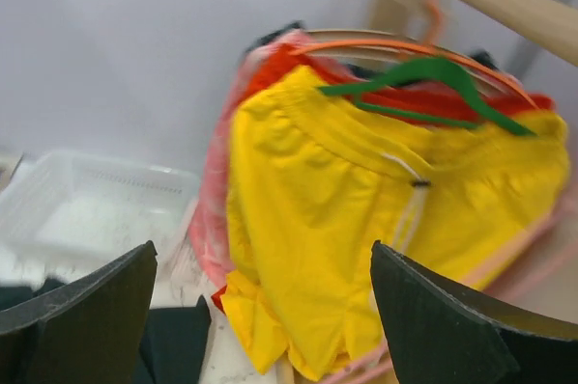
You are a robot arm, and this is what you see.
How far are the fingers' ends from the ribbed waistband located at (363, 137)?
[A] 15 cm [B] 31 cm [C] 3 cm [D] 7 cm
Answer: B
